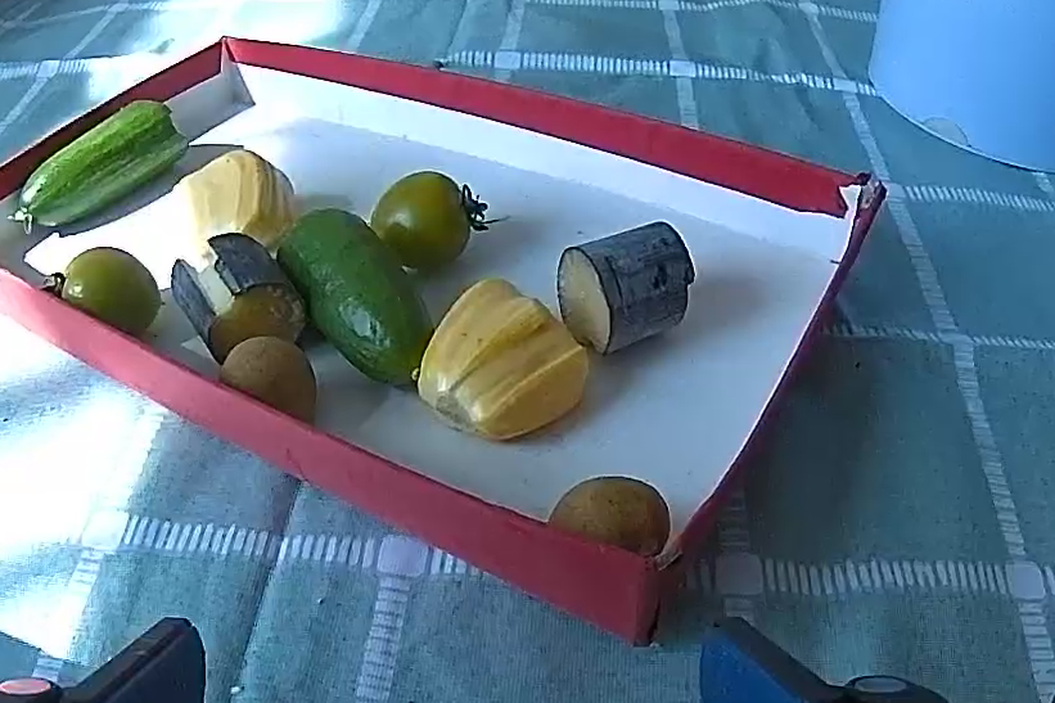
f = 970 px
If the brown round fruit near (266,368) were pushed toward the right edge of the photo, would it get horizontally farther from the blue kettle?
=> no
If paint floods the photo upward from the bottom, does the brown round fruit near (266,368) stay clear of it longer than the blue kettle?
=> no
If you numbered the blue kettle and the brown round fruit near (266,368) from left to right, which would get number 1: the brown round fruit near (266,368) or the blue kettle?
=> the brown round fruit
